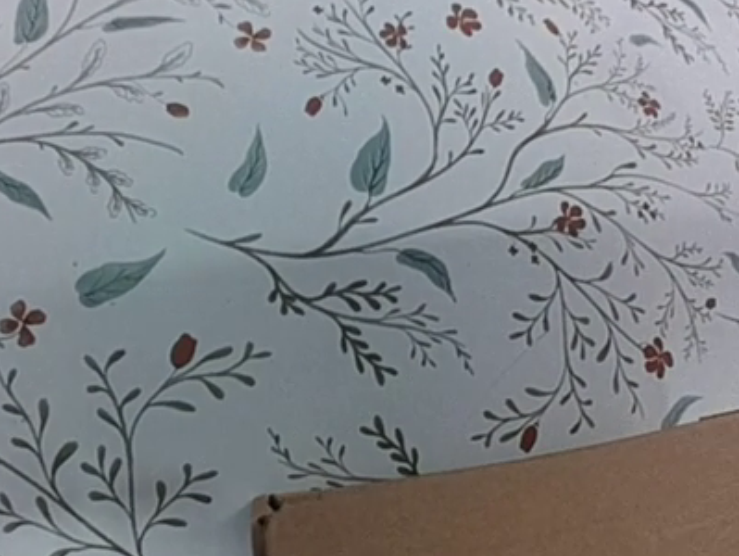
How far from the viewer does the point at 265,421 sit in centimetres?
20.2

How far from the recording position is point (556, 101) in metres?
0.267

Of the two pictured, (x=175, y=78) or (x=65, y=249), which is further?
(x=175, y=78)

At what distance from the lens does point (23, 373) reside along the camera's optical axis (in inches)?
7.02

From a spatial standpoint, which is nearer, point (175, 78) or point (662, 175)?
point (175, 78)

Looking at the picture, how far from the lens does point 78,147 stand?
197mm

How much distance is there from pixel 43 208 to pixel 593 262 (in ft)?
0.703

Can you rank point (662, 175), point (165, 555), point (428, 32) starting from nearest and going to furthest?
point (165, 555) < point (428, 32) < point (662, 175)

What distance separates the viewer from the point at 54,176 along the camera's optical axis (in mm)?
193

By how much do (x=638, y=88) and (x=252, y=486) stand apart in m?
0.254

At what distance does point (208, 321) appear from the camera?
0.202m

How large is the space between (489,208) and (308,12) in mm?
105

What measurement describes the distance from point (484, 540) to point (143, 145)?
16.8 cm

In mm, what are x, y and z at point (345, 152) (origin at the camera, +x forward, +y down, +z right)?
(228, -46, -8)

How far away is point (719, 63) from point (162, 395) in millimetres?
341

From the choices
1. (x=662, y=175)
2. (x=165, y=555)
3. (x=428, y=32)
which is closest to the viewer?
(x=165, y=555)

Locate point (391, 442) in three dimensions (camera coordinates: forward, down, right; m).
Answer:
(0.215, 0.057, 0.008)

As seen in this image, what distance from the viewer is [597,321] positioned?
253 millimetres

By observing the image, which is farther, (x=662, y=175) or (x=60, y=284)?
(x=662, y=175)

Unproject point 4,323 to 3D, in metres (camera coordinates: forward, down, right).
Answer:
(0.179, 0.013, -0.117)

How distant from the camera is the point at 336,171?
22.6 centimetres

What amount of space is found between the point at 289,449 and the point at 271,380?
24 mm

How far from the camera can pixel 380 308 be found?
0.729ft
